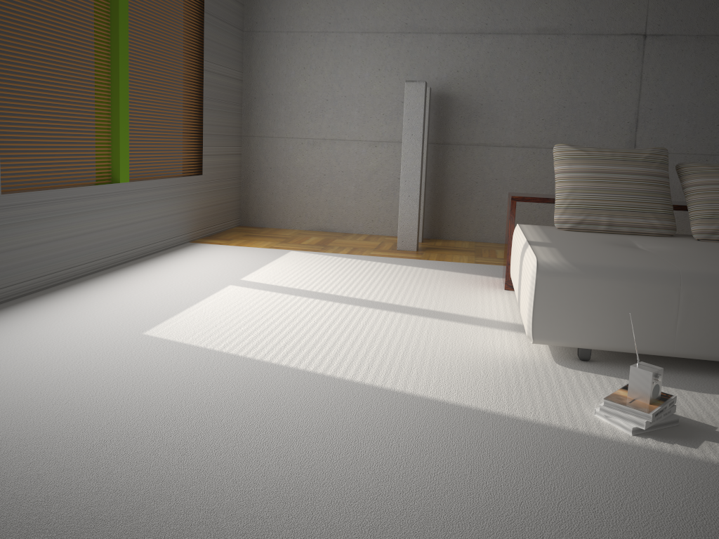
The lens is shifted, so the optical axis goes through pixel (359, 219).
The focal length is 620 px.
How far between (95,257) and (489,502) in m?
3.74

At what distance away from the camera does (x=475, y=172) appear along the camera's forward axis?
699 cm

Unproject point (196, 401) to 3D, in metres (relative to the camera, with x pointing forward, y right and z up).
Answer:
(2.49, -0.66, -0.73)

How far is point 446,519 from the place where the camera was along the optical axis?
69.8 inches

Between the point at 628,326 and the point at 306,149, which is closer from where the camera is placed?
the point at 628,326

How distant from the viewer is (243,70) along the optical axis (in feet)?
24.1

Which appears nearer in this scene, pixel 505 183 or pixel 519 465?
pixel 519 465

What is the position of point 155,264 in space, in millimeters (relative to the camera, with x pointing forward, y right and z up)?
(5090, -1673, -370)

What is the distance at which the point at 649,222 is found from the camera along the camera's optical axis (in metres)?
4.14

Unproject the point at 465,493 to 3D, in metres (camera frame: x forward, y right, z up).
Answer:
(1.91, 0.33, -0.84)

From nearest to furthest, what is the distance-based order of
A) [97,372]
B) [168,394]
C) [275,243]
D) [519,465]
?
[519,465], [168,394], [97,372], [275,243]

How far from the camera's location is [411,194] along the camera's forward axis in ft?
20.3

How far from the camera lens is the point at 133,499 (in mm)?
1810

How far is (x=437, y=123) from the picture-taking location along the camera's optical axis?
7.01 meters

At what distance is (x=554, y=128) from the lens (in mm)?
6783

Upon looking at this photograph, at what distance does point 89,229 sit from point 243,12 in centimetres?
370

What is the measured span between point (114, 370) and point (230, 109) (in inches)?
186

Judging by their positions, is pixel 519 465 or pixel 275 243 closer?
pixel 519 465

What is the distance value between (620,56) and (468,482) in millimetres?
5799

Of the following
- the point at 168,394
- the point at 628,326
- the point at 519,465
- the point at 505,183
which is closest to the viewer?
the point at 519,465

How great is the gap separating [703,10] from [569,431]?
18.7 ft

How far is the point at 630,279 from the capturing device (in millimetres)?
3001

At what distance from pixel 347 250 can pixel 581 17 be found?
3529 mm
